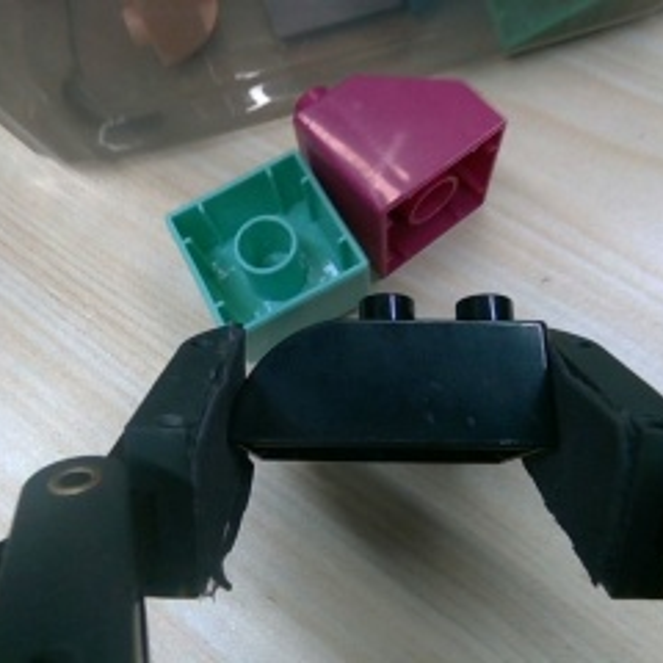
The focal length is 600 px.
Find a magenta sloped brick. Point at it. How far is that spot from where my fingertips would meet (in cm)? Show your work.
Where the fingertips would meet: pixel (380, 366), depth ≈ 11.2 cm
Magenta sloped brick: pixel (410, 158), depth ≈ 11.5 cm
Ahead = object depth - fingertip depth = 11.5 - 11.2 = 0.3 cm
Right of the fingertips ≈ 0.6 cm
Down from the fingertips ≈ -4.0 cm
Total distance = √(ahead² + right² + down²) = √(0.3² + 0.6² + (-4.0)²) = 4.1 cm
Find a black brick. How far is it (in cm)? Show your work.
Position in the image: (390, 382)
Opposite edges: (245, 388), (551, 393)
Size in pixels = √((551 - 245)² + (393 - 388)²) = 306 px
True size ≈ 4.2 cm
Distance = focal length × true size / size in pixels = 600 × 4.2 / 306 = 8.2 cm
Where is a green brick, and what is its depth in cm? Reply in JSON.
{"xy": [266, 255], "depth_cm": 13.0}
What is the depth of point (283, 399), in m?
0.080
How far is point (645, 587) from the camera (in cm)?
7.3
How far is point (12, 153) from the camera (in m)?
0.164
